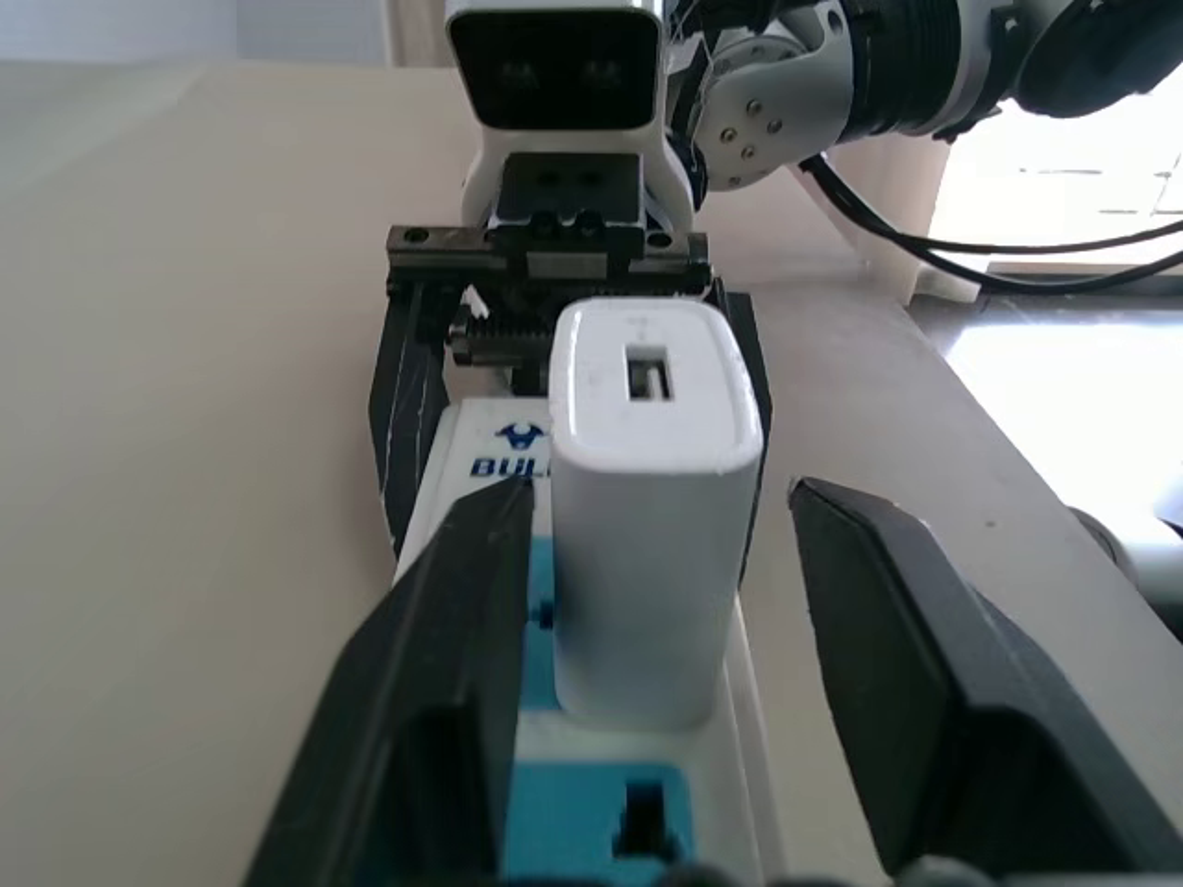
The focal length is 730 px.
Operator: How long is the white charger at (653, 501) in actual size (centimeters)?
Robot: approximately 6.1 cm
